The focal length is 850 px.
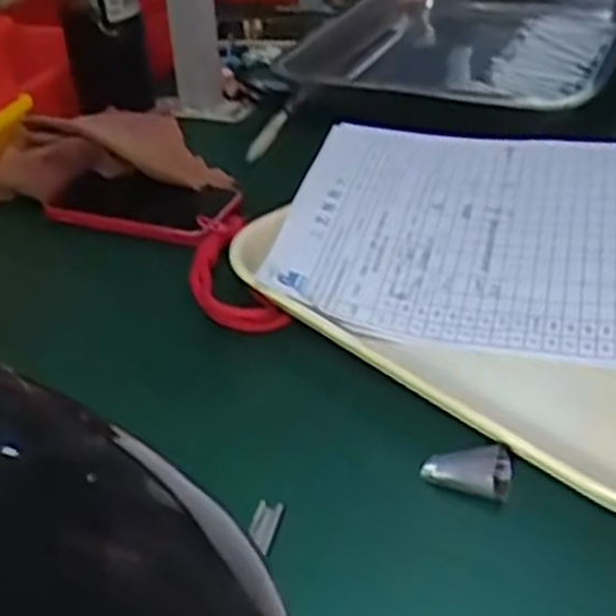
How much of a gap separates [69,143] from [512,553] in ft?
1.305

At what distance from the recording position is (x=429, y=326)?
18.18 inches

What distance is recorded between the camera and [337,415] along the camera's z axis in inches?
18.50

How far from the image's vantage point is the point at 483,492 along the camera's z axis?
366 mm

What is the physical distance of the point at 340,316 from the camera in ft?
1.526

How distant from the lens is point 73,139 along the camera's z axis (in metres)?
0.599

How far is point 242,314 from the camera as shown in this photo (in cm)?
47.5

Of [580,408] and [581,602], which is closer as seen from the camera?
[580,408]

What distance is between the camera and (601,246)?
1.613ft

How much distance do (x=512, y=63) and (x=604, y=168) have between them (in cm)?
18.5

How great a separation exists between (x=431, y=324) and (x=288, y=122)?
29.5 cm

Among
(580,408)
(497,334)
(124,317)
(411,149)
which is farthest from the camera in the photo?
(411,149)

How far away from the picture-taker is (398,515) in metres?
0.483

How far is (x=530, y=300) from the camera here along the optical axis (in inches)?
18.40

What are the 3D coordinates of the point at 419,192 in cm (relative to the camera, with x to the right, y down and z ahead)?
(7.1, -7.4, 54.5)

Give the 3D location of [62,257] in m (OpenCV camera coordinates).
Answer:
(-0.162, -0.033, 0.556)

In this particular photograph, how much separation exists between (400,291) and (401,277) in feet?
0.040

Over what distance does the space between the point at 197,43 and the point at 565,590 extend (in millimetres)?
488

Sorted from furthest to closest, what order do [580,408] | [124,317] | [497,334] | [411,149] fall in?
[411,149] > [124,317] > [497,334] > [580,408]

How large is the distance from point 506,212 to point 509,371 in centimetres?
13.8

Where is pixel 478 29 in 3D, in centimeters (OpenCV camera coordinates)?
(18.4, -30.2, 92.5)

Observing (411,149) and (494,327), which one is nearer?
(494,327)

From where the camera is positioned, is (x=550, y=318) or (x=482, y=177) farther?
(x=482, y=177)
